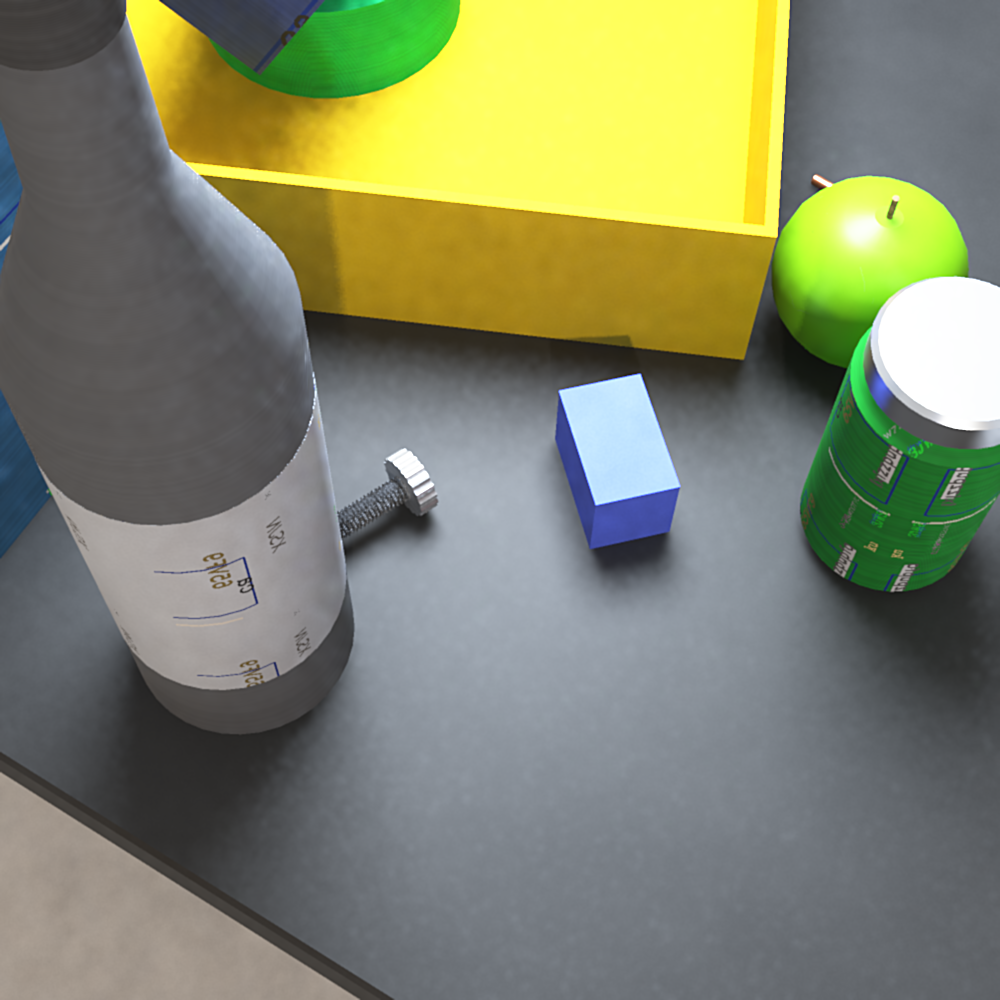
How long is the block seen at column 616, row 461 please? Round it. 6 cm
how far between the block seen at column 616, row 461 and the jar seen at column 911, row 439
Round it. 11 cm
depth from camera for the jar
Round it. 47 cm
